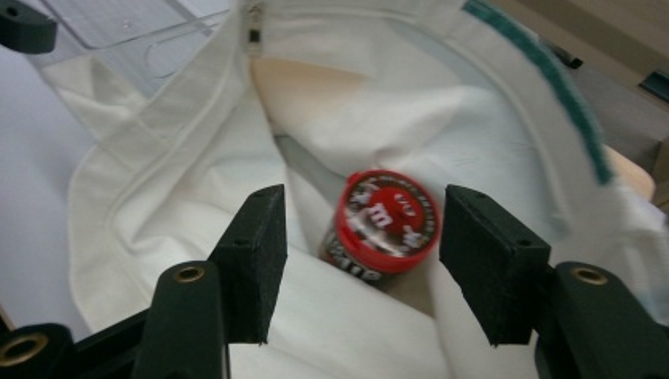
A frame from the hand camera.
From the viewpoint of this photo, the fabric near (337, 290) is 20.9 cm away.
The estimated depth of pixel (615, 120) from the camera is 163.9 cm.
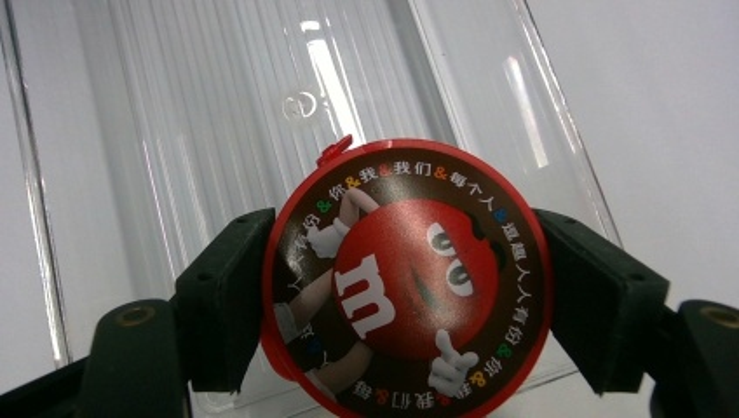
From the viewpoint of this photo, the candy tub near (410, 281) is 8.2 cm away.
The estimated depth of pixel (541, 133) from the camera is 20.4 cm.
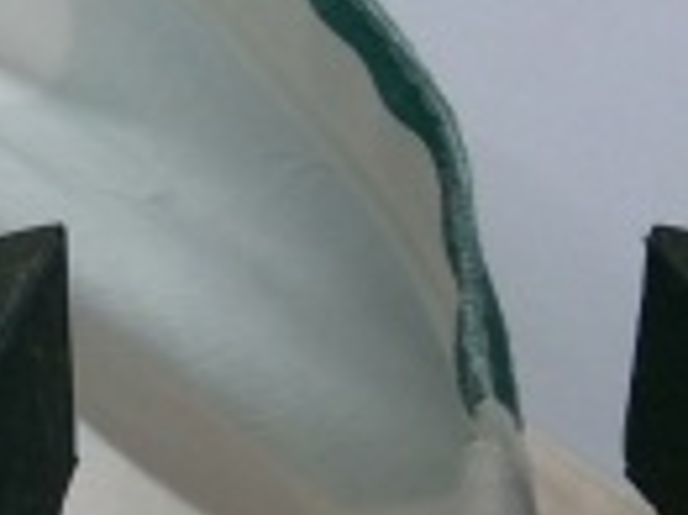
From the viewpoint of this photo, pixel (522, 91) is 32.3 cm away.
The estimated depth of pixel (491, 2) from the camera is 34.1 cm.
